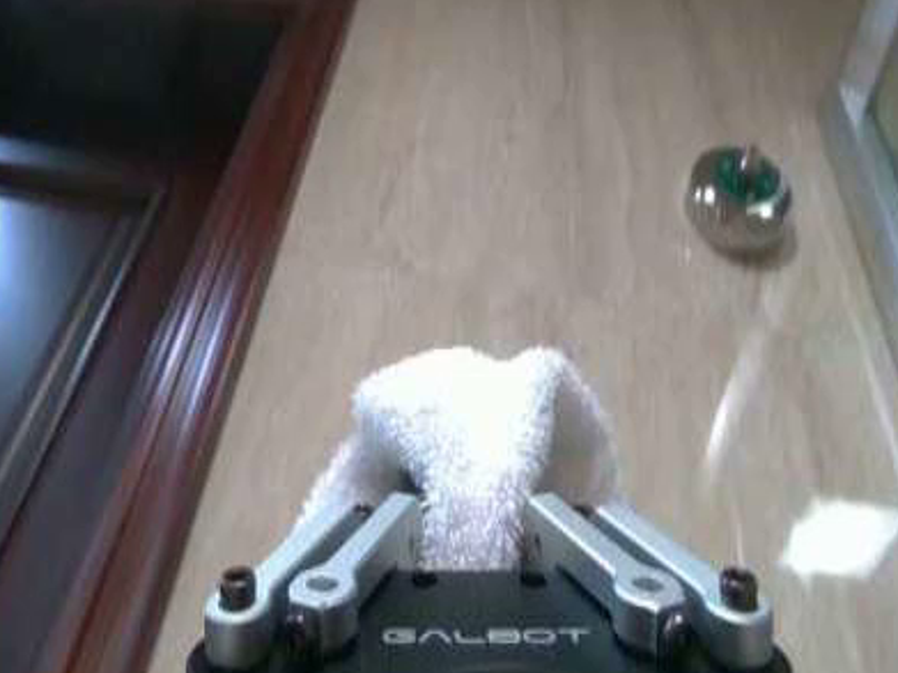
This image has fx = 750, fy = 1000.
Operator: How wide is the round metal wall fitting, so I know how far to open the claw? Measure in cm.
Robot: 9.2 cm
Operator: What depth would a depth sensor at the camera report for the round metal wall fitting? Measure in cm.
Robot: 68.4 cm
